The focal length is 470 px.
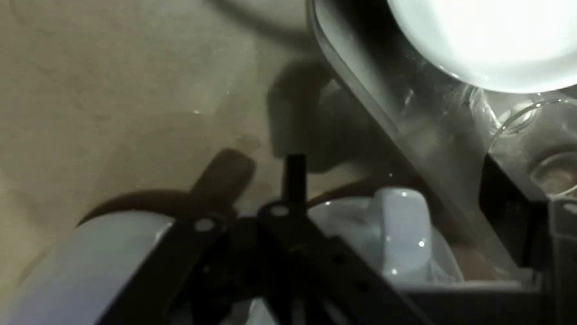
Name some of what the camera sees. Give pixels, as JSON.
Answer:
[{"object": "clear glass", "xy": [561, 161]}]

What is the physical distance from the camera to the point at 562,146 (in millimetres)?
343

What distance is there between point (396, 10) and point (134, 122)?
156 millimetres

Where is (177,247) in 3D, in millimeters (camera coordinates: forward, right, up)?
(110, -25, -19)

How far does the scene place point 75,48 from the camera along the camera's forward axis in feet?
0.55

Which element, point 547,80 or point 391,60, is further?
point 391,60

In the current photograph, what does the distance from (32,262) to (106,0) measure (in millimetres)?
140

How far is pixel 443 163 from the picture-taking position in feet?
1.11

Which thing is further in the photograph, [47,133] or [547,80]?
[547,80]

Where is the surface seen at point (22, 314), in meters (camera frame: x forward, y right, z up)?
(0.152, -0.081, -0.046)

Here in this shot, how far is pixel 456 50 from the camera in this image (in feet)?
0.87

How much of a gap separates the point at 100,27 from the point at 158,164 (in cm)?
5.7

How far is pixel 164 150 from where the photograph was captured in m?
0.19

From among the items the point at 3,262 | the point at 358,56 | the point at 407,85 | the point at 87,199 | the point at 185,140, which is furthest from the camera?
the point at 407,85

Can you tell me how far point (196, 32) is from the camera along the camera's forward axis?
160 mm

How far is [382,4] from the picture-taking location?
275 millimetres

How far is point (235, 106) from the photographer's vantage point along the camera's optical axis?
175 millimetres

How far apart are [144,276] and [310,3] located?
9.9 cm
